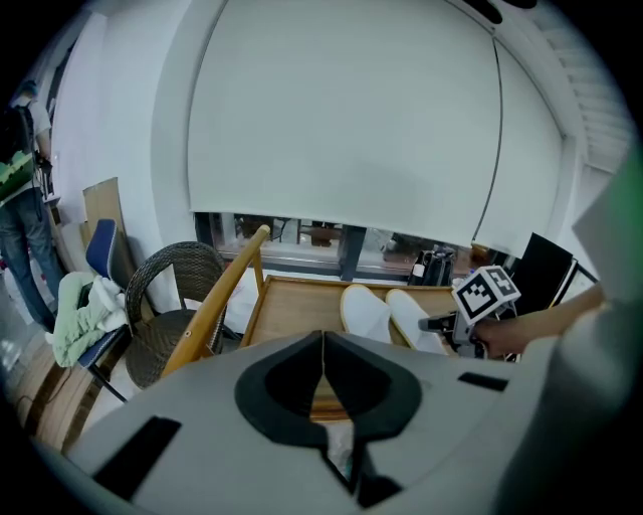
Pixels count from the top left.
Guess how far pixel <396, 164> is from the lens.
59.6 cm.
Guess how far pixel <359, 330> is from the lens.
30.6 cm.
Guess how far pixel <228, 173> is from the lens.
58.7 cm.
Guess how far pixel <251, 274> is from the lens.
88.2 cm.
